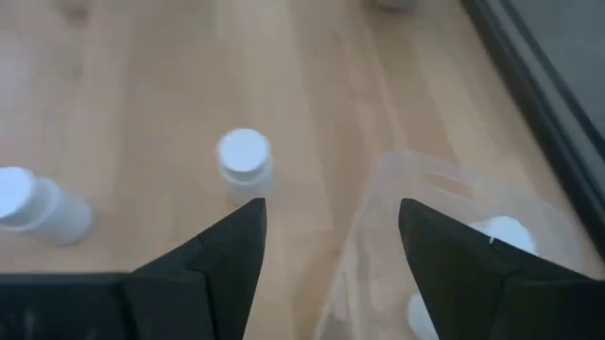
width of the round cap at x=244, y=146 (metres) = 0.04
estimated depth of the round cap at x=244, y=146 (metres) = 0.22
